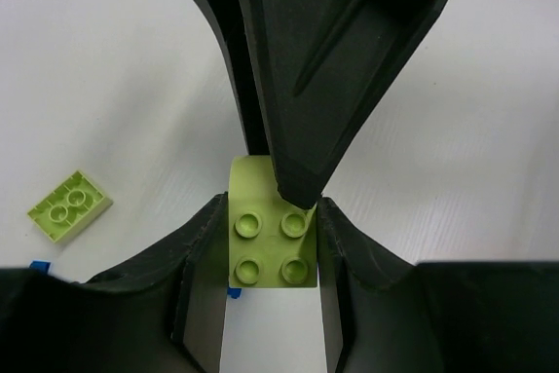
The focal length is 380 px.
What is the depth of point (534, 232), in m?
0.359
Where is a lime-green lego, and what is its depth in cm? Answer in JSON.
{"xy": [72, 206], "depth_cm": 28.6}
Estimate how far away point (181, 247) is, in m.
0.093
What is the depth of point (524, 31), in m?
0.427
